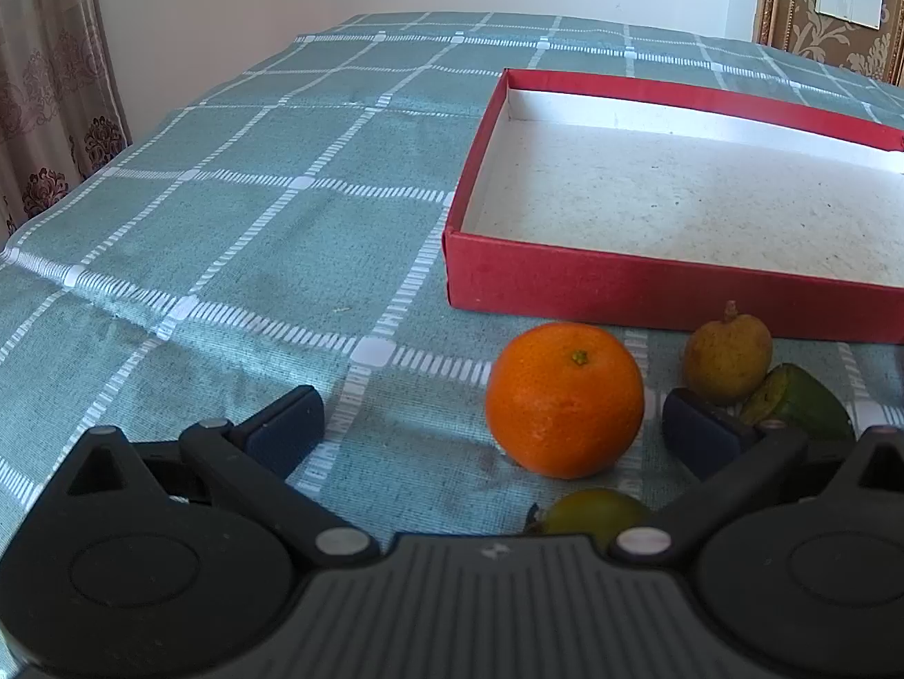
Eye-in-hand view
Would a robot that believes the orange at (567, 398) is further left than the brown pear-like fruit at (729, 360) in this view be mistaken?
No

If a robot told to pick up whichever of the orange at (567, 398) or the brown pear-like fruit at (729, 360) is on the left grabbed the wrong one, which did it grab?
The brown pear-like fruit

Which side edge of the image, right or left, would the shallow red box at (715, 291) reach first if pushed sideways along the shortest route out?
Right

